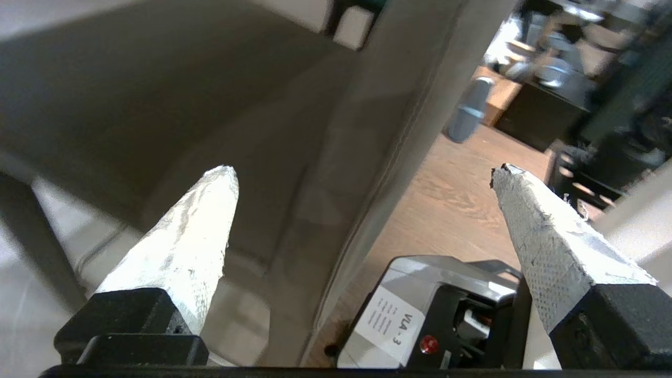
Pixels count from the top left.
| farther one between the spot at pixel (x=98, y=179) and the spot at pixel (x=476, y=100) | the spot at pixel (x=476, y=100) |
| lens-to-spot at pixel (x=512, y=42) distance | 4.9ft |
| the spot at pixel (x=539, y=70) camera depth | 4.6ft |
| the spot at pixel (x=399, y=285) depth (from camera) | 2.1ft |
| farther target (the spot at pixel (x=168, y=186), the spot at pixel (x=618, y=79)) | the spot at pixel (x=618, y=79) |
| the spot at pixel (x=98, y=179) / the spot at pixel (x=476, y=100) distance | 4.6ft |
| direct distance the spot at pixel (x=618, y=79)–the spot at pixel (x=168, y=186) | 5.8ft |
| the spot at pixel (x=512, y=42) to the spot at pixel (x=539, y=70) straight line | 0.7ft |
